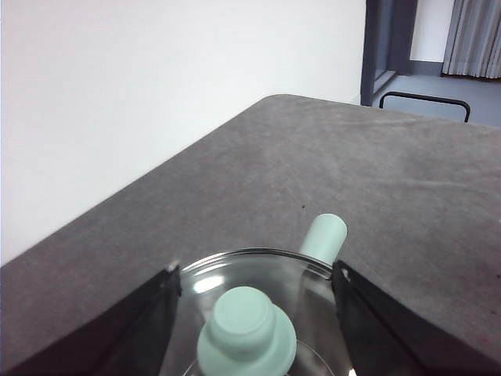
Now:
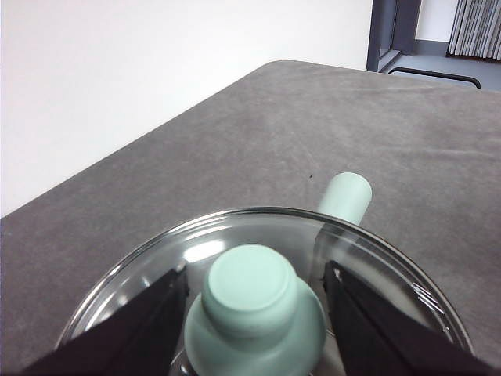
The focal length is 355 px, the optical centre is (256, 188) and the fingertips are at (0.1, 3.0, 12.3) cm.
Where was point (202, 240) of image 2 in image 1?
[207, 275]
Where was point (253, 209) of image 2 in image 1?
[249, 250]
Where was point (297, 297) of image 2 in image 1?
[277, 323]
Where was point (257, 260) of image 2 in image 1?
[246, 298]
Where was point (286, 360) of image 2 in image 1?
[267, 367]
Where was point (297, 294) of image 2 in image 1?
[277, 321]
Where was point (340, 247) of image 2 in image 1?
[315, 280]
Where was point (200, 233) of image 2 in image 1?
[206, 270]
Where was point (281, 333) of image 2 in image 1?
[262, 348]
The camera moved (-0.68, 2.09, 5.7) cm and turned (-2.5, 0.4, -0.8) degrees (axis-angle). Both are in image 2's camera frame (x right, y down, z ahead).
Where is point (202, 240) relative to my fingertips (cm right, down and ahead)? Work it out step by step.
Match in image 1: (207, 275)
Lens distortion: small
Without the rotation = (207, 275) rotated by (2.5, -0.4, 0.8) degrees = (204, 258)
Shift in y = 258 - 240 = 18 px
Pixels from centre = 258 - 188 = 70 px
Depth = (focal length * move down - pixels from centre * move ahead) / shift = (355 * 2.09 - 70 * 5.7) / 18 = (741.95 - 399) / 18 = 342.95 / 18 = 19.1 cm
Right of the camera = (x - centre x) * depth / focal length = (202 - 256) * 19.1 / 355 = -2.9 cm
Down from the camera = (y - centre y) * depth / focal length = (240 - 188) * 19.1 / 355 = 2.8 cm
From the fingertips = (right, down, depth) - fingertips = (-2.9, 2.8, 19.1) - (0.1, 3.0, 12.3) = (-3.0, -0.2, 6.8) cm
If I closed now, would that point be between the fingertips? no
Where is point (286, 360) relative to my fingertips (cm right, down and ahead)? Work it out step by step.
Match in image 1: (267, 367)
Lens distortion: small
Without the rotation = (267, 367) rotated by (2.5, -0.4, 0.8) degrees = (262, 348)
Shift in x = 262 - 286 = -24 px
Pixels from centre = 262 - 256 = 6 px
Depth = (focal length * move right - pixels from centre * move ahead) / shift = (355 * (-0.68) - 6 * 5.7) / (-24) = (-241.4 - 34.2) / (-24) = -275.6 / (-24) = 11.5 cm
Right of the camera = (x - centre x) * depth / focal length = (286 - 256) * 11.5 / 355 = 1.0 cm
Down from the camera = (y - centre y) * depth / focal length = (360 - 188) * 11.5 / 355 = 5.6 cm
From the fingertips = (right, down, depth) - fingertips = (1.0, 5.6, 11.5) - (0.1, 3.0, 12.3) = (0.9, 2.6, -0.8) cm
If I closed now, would that point be between the fingertips? no
